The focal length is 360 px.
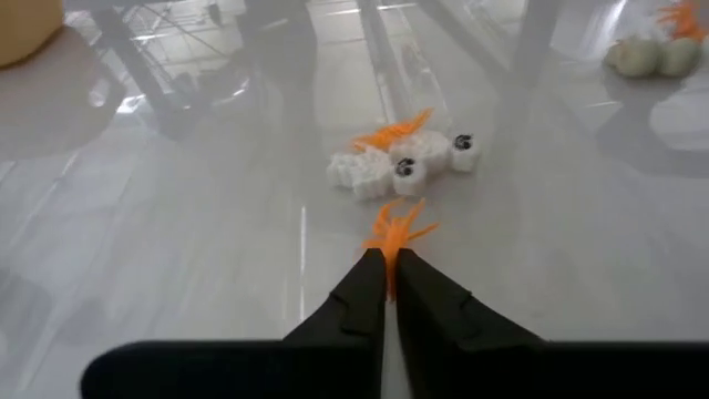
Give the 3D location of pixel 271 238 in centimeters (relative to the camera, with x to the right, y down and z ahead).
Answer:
(-3.0, 1.2, 12.4)

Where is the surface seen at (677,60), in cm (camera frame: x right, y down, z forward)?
(14.8, -6.6, 16.4)

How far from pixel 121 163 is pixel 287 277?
0.102m

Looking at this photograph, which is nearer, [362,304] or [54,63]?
[362,304]

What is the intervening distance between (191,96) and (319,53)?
7.6 cm

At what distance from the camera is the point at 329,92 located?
7.16 inches

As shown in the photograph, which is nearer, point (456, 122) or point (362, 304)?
point (362, 304)

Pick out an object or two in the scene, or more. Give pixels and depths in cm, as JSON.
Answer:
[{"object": "tiny orange spider", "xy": [396, 231], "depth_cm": 12.0}]

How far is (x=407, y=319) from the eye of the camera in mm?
86

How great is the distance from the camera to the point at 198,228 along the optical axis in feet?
0.425

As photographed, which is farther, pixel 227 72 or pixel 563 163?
pixel 227 72

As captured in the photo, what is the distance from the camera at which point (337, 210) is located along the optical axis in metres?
0.130

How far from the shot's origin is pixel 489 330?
0.199 feet

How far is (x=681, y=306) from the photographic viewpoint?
98 millimetres

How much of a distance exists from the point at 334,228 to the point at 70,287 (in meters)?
0.089

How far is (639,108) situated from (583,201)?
0.069 metres

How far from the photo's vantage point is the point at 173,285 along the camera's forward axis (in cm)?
11.5

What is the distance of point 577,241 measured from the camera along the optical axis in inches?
4.50
